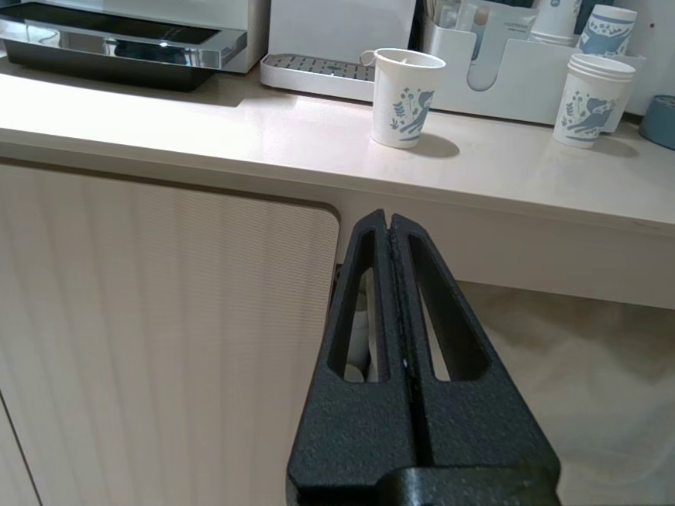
Q: the move from the white cloth at <659, 389> to the paper cup at <604, 40> in camera left/right, up/down, forward/back?
A: Left: 13.7 cm, up: 47.8 cm, back: 10.5 cm
Q: Would a finger opening of 11 cm be wide enough for the paper cup?
A: Yes
